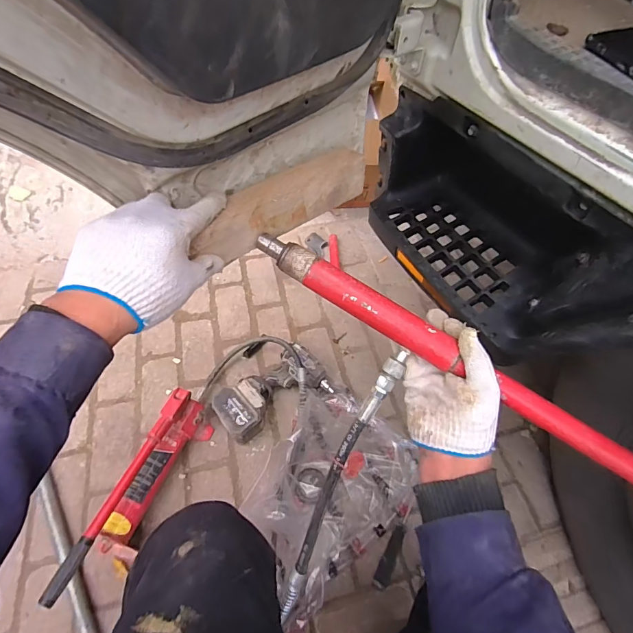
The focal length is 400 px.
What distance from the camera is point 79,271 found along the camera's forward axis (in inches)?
13.35

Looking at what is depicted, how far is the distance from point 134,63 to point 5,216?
4.363 feet

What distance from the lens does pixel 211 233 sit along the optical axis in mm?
420

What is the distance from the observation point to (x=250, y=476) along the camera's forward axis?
91.3cm

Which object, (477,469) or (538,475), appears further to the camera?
(538,475)

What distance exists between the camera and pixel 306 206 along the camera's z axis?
50.4cm

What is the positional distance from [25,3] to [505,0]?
50.8cm

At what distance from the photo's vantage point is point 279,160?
505mm

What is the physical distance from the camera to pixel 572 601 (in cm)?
80.9

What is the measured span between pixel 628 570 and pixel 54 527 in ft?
3.42

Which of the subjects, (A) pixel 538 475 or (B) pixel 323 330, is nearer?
(A) pixel 538 475

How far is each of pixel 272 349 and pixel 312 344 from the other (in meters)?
0.11

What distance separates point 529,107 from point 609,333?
0.29 m

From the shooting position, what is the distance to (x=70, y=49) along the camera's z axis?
0.24m

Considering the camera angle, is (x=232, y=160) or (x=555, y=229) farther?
(x=555, y=229)

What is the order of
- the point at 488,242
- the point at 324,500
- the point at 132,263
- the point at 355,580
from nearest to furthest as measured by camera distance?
the point at 132,263 → the point at 324,500 → the point at 488,242 → the point at 355,580

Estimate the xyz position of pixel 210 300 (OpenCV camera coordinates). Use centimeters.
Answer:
(-30.6, -5.0, 117.0)

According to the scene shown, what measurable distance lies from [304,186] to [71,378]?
315 millimetres

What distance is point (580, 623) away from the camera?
79.2 centimetres

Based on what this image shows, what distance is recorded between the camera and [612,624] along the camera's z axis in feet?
2.45

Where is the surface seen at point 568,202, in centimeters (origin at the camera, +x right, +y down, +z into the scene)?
(32.0, -14.6, 49.1)

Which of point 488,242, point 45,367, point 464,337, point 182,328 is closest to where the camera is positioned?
point 45,367

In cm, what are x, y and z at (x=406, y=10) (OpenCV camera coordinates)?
(12.1, -41.3, 50.5)
